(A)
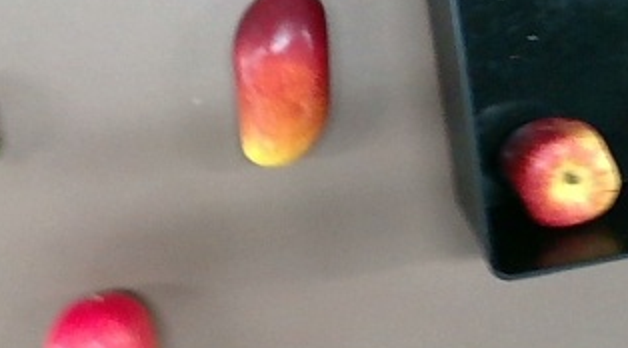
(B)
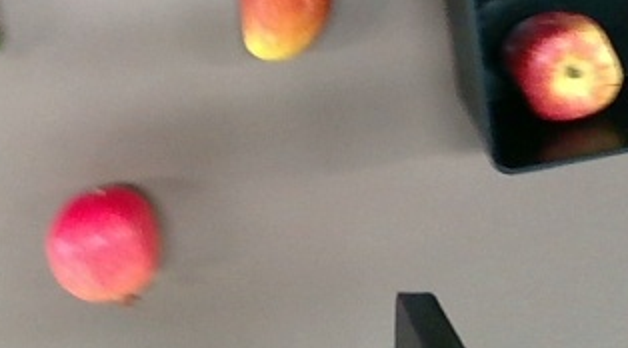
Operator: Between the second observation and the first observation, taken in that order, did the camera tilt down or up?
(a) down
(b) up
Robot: b
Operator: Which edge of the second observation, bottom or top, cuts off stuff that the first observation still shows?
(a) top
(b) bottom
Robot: a
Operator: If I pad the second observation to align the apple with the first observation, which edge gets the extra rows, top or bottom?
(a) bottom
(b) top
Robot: b
